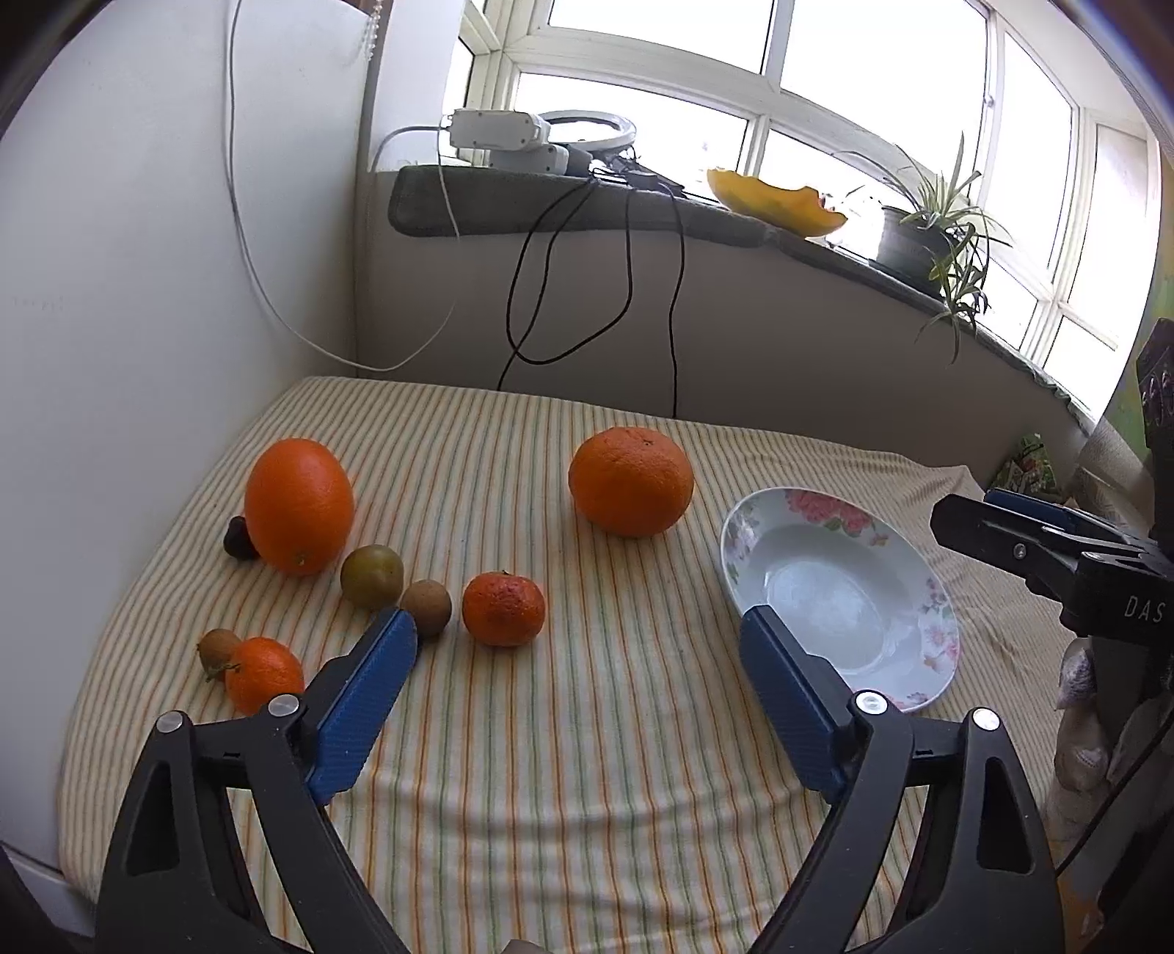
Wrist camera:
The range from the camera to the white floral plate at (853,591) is 0.257 m.
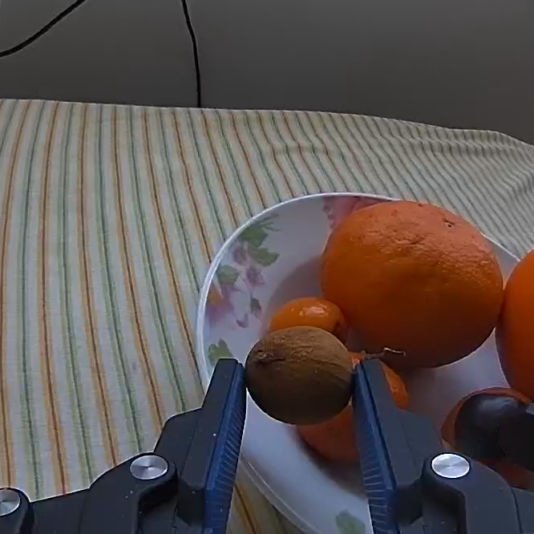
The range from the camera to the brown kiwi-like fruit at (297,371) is 0.111 m.
